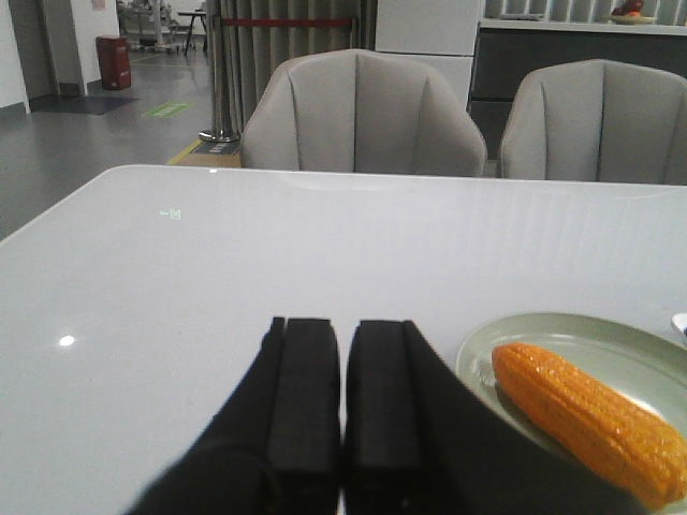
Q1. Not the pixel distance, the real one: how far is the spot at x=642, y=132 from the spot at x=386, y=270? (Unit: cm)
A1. 83.3 centimeters

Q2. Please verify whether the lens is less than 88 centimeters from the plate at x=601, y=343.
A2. yes

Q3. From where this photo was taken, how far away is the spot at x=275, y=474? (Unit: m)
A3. 0.071 meters

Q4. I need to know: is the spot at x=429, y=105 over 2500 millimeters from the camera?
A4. no

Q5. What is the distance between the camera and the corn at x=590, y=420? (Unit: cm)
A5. 30.9 centimeters

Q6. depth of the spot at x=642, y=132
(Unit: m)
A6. 1.105 meters

